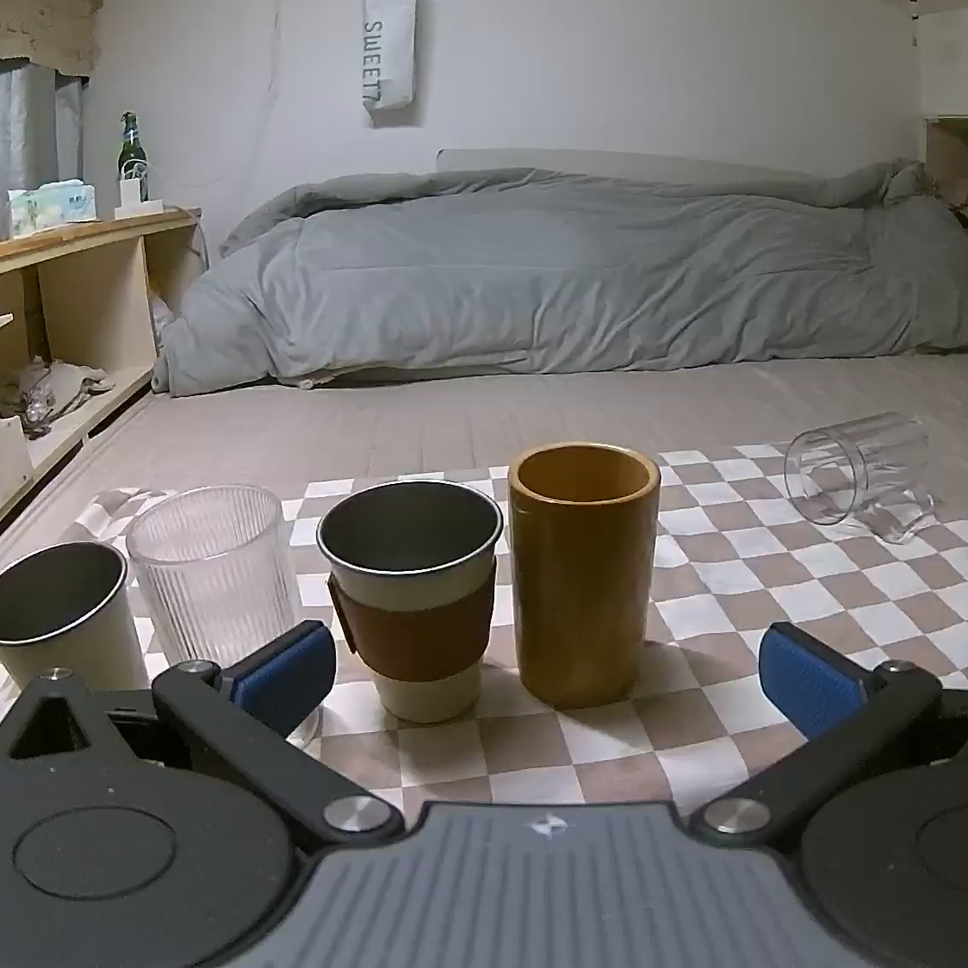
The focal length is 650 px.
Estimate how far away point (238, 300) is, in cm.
97.0
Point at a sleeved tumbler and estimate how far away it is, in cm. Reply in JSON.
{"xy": [412, 607], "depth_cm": 25.9}
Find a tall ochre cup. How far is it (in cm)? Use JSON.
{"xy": [584, 573], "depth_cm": 28.3}
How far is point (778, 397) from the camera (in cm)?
100.3
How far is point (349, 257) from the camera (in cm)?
104.8
